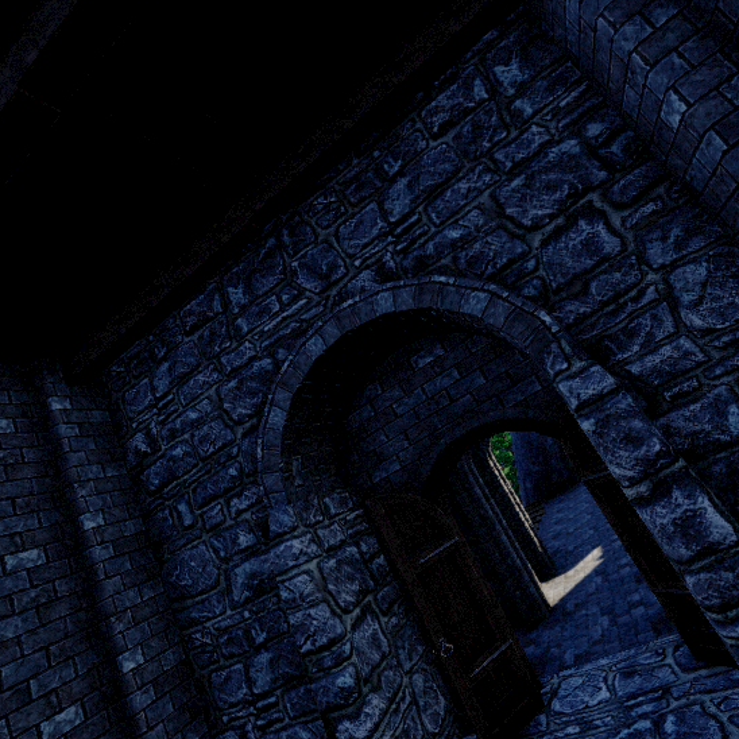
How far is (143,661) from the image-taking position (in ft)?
14.8

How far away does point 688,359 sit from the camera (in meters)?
3.12

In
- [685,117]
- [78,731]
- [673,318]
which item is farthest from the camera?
[78,731]

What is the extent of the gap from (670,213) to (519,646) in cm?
471

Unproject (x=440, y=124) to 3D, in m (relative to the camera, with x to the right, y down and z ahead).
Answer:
(0.68, -2.35, 4.12)

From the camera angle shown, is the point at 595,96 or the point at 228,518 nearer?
the point at 595,96

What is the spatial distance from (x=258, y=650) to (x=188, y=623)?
999 millimetres

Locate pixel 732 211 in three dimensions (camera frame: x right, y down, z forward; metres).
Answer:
(2.43, -1.06, 2.85)

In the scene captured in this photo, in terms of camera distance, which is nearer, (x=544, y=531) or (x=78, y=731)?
(x=78, y=731)

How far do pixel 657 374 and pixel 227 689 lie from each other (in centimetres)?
517

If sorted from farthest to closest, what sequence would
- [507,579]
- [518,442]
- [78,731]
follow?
[518,442]
[507,579]
[78,731]

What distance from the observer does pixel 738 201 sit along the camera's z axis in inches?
108

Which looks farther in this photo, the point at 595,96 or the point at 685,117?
the point at 595,96

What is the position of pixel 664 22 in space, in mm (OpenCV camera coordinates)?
(1898, -2237, 2754)

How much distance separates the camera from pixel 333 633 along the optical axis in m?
3.98

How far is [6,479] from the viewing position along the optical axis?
4578 millimetres

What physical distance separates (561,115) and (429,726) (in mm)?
5871

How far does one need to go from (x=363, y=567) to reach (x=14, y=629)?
3302 mm

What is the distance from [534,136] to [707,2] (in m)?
1.32

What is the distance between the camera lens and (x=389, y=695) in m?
4.09

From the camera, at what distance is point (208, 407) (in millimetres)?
5057

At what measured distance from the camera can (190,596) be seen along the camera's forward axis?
493cm

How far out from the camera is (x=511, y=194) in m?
3.78
